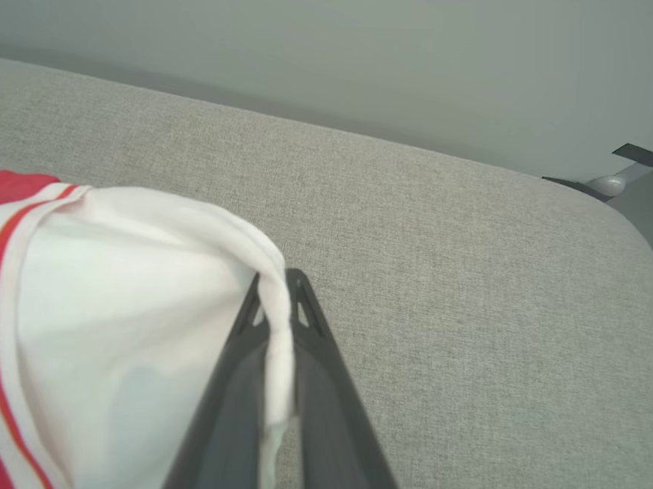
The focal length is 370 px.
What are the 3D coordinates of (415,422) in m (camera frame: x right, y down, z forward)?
(0.043, 0.088, 0.190)

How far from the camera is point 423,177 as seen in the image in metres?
0.258

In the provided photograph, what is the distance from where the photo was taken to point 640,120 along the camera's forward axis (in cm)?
37.2

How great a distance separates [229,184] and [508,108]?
1.005ft

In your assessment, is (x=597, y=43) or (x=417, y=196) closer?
(x=417, y=196)

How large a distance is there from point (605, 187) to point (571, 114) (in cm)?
13.5

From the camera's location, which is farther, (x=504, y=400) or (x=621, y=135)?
(x=621, y=135)

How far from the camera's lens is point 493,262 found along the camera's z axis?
24.3 centimetres

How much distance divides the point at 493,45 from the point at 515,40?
1.6 cm

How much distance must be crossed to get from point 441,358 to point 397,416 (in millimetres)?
40

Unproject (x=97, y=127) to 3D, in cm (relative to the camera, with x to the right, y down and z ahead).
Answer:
(-13.5, -6.9, 19.8)

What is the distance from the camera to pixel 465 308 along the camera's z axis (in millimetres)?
224

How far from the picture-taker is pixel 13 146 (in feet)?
0.581

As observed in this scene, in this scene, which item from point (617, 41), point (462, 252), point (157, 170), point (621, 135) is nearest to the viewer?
point (157, 170)

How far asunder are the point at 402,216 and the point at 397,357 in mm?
85

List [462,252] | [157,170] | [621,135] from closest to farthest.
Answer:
[157,170] < [462,252] < [621,135]

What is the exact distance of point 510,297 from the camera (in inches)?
9.33

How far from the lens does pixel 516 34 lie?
31.4 centimetres

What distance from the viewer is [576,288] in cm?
25.6

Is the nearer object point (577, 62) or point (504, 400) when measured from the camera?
point (504, 400)

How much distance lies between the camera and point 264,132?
0.234 meters

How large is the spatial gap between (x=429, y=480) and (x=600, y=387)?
12.4 centimetres

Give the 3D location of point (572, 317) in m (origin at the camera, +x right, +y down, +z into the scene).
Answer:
(0.147, 0.044, 0.246)
